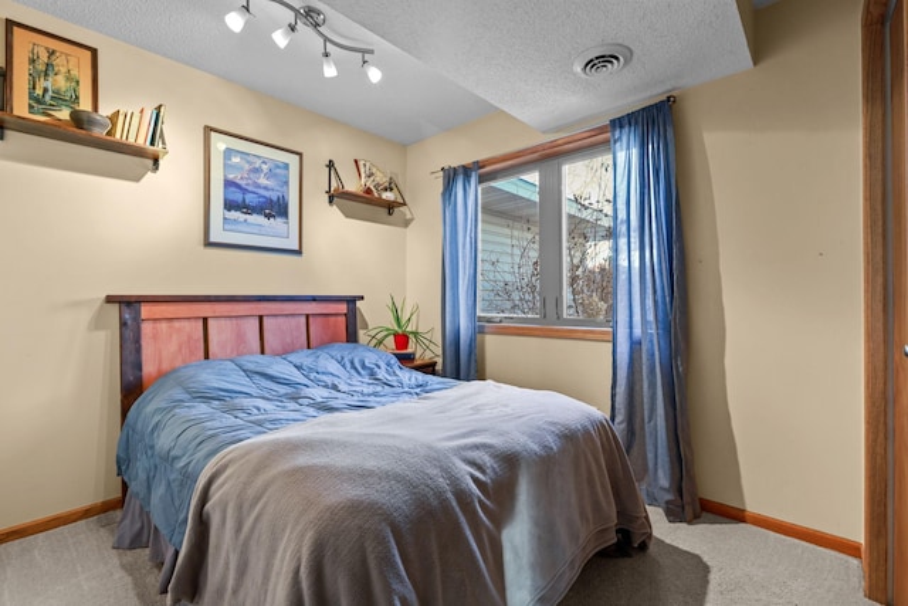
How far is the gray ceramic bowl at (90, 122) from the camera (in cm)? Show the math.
Edges: (69, 114), (110, 127)
Real span ~ 21.8 cm
Apparent span = sqrt((110 - 69)**2 + (127 - 114)**2) = 43 px
Focal length ~ 440 px
Depth = focal length * real span / apparent span = 440 * 21.8 / 43 = 223.1 cm
